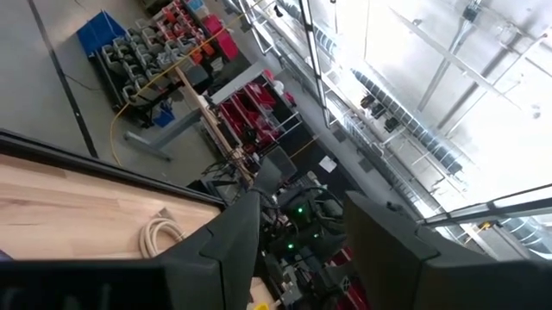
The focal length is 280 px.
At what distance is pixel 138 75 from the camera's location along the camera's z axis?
2903 mm

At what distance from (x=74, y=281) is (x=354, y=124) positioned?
5.011m

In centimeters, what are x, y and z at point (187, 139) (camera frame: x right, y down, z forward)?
(-142.9, -27.9, 439.4)

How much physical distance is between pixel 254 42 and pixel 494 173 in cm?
418.6

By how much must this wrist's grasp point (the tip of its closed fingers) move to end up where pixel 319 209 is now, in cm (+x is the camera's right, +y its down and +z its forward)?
(8.2, 9.7, 51.3)

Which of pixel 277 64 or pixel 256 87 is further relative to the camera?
pixel 277 64

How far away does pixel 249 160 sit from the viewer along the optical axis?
234.1 centimetres

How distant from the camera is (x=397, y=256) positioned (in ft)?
0.222

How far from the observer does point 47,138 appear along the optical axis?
173.5 cm

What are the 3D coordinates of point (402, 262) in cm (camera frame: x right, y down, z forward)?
(2.9, 2.5, 6.6)

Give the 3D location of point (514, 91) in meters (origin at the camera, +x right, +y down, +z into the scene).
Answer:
(1.934, -0.541, 2.261)

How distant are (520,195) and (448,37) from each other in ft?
4.904

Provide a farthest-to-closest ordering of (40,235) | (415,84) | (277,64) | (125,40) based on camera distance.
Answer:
(277,64), (415,84), (125,40), (40,235)

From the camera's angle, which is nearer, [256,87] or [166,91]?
[166,91]

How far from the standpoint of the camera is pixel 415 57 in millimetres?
3123

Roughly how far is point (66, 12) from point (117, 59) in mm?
1159

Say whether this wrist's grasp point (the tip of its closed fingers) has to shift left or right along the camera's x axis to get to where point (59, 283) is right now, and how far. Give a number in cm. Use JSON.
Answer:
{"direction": "left", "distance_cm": 3.8}

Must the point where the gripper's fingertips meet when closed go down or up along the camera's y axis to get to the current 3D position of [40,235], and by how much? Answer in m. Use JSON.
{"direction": "down", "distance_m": 0.061}

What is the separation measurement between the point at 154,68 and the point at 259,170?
1696mm

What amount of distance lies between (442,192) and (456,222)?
638mm

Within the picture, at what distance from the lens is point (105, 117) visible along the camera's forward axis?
2.596m

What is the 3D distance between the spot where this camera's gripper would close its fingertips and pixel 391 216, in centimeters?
3.7

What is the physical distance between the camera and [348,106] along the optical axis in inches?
183.99

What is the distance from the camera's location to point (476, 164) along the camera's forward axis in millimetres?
3178

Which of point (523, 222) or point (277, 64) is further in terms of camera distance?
point (277, 64)

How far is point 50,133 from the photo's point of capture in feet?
5.841

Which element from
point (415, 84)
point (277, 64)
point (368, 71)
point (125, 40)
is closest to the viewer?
point (125, 40)
